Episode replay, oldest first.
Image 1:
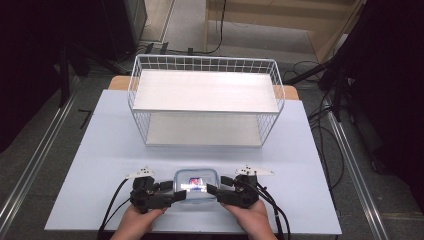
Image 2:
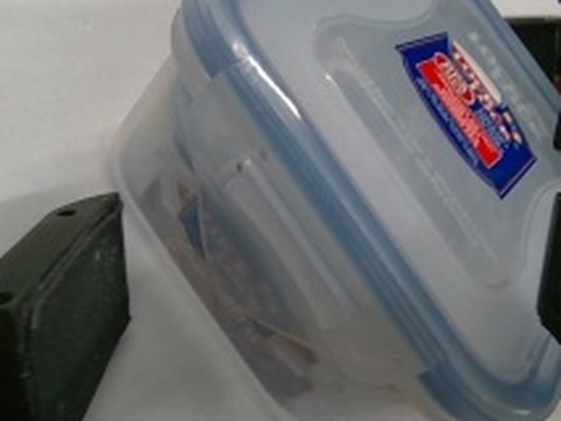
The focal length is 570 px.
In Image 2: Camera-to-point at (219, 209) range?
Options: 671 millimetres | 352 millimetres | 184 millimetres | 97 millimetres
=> 97 millimetres
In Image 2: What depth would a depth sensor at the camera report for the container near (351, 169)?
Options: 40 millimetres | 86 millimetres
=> 86 millimetres
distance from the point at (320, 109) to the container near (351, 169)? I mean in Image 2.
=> 11 millimetres
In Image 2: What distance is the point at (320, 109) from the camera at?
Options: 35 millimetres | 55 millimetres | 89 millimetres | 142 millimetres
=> 89 millimetres
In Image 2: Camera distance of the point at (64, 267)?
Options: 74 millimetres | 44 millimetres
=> 74 millimetres
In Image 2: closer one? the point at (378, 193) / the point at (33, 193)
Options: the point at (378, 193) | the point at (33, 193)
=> the point at (378, 193)
